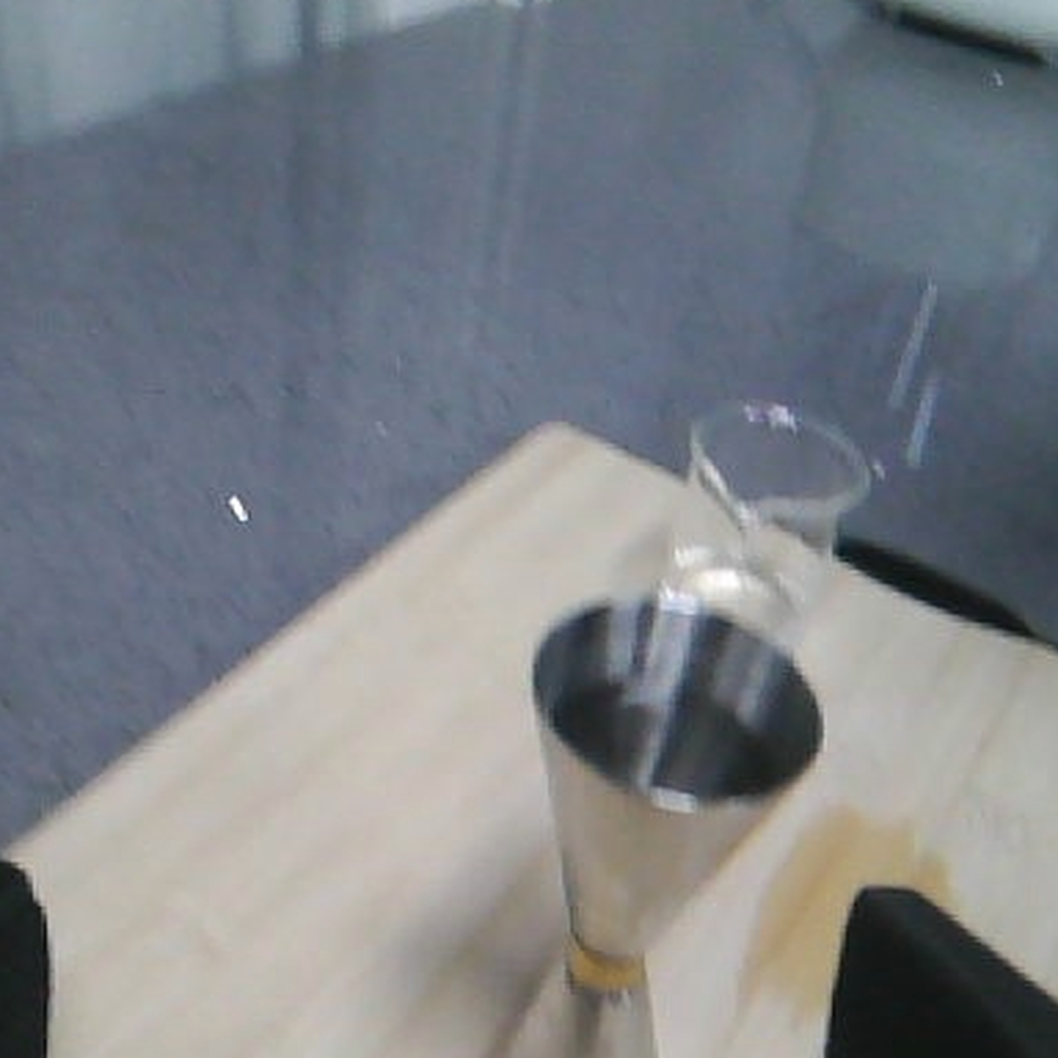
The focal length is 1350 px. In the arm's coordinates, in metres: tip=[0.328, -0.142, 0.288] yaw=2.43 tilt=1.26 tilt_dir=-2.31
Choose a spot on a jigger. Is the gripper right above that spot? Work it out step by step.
Jigger: at (676, 723)
Where the gripper would land: below the image
Gap right in the image ≈ 0.048 m
Gap up in the image ≈ 0.098 m
Image right, in the arm's axes = (cos(yaw), sin(yaw)) = (cos(2.43), sin(2.43)) = (-0.757, 0.653)
Image up, in the arm's axes = (-sin(yaw), cos(yaw)) = (-0.653, -0.757)
Move = gap right * image right + gap up * image up = 0.048 * (-0.757, 0.653) + 0.098 * (-0.653, -0.757) = (-0.100, -0.043) m
Target = tip + move = (0.328, -0.142) + (-0.100, -0.043) = (0.228, -0.185) m
Distance to move = sqrt((-0.100)^2 + (-0.043)^2) = 0.109 m
Lined up (within 0.02 m)? 0.109 >= 0.02, so no
